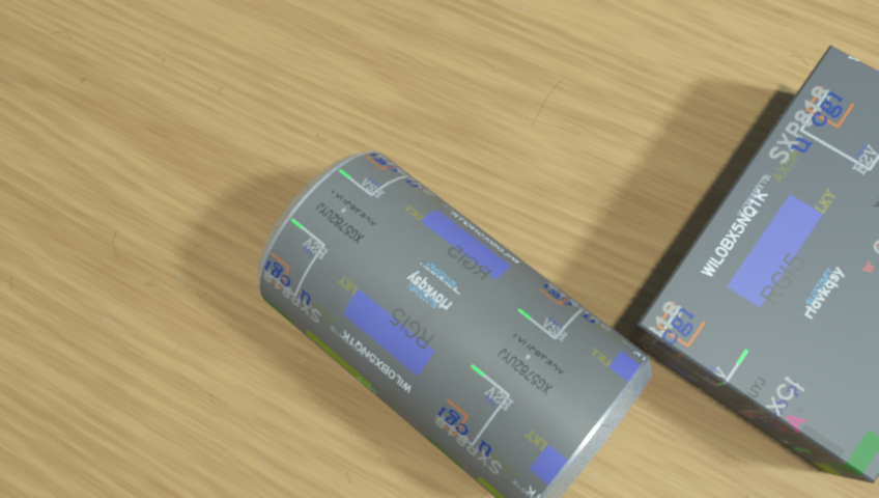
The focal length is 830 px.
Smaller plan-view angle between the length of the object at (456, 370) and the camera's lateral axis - 39 degrees
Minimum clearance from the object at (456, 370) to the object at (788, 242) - 0.2 inches
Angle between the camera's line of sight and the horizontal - 76 degrees
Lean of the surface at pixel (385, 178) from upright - 41 degrees
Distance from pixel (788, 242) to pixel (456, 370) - 4.4 inches
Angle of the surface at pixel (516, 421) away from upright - 73 degrees
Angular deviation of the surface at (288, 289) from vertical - 46 degrees
